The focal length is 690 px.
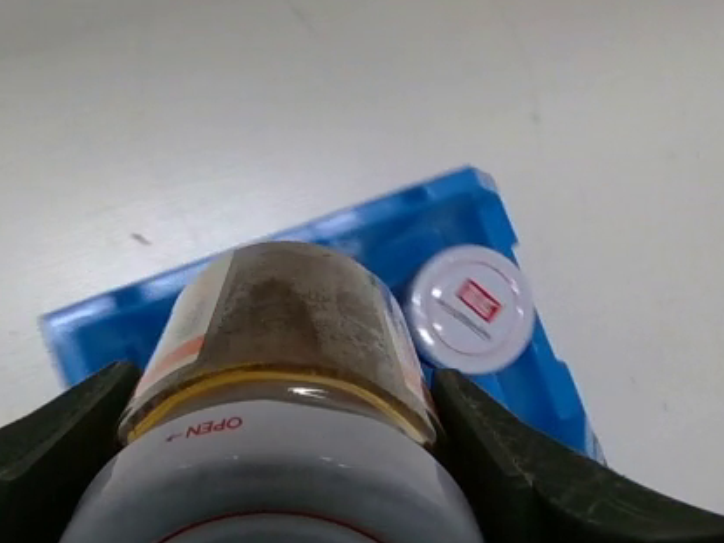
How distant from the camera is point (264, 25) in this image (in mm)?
430

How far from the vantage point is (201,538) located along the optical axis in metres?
0.08

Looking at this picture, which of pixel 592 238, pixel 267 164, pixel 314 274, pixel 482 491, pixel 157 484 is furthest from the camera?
pixel 592 238

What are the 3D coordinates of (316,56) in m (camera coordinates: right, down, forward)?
(-0.029, -0.134, 0.435)

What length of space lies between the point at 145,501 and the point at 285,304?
4.7cm

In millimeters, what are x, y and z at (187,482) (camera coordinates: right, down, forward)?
(-21, 25, 78)

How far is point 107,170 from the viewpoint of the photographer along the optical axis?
1.302 ft

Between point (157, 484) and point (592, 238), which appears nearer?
point (157, 484)

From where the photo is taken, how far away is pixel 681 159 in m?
0.48

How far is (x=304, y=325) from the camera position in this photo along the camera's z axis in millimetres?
111

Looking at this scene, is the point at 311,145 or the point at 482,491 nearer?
the point at 482,491

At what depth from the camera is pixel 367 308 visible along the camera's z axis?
12.9 centimetres

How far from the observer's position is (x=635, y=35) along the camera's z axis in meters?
0.48

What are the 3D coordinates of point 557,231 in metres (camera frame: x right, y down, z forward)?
(0.124, -0.025, 0.450)

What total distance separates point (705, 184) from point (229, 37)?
328 millimetres

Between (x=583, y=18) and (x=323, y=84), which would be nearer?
(x=323, y=84)

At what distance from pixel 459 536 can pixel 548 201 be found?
390mm

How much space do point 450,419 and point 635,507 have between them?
0.05m

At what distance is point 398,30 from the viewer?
1.472 feet

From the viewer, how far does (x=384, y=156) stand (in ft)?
1.42

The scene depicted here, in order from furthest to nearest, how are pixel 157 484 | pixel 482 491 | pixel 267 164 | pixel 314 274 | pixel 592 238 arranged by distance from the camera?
pixel 592 238
pixel 267 164
pixel 314 274
pixel 482 491
pixel 157 484

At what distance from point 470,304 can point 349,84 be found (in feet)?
0.60

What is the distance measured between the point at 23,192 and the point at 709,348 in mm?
439
